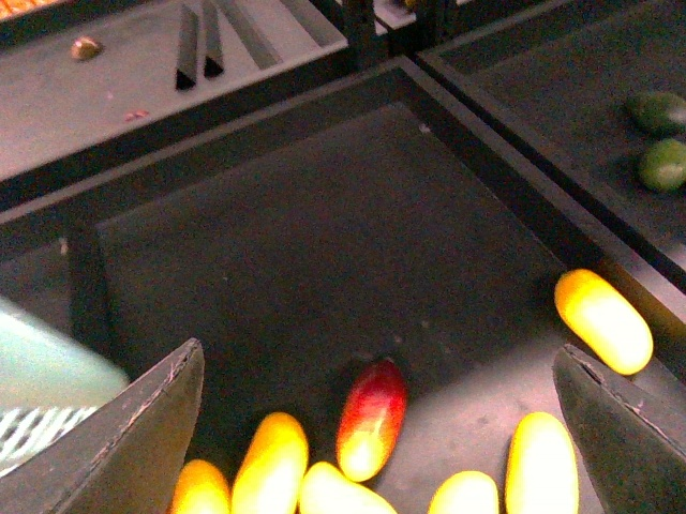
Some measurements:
Please report how much more distance separates the camera from point <518, 189> than from the mango at <373, 417>. I need it in mm. (Use "skip" if it's out of view.)
159
